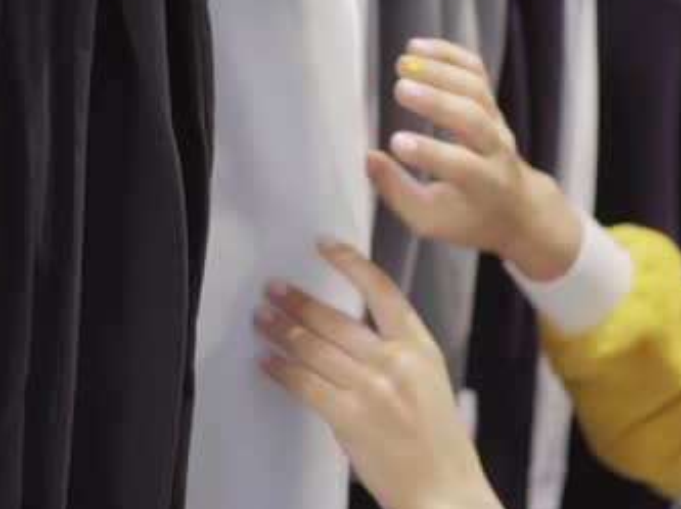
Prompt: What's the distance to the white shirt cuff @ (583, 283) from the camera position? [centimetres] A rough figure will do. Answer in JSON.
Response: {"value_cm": 94}

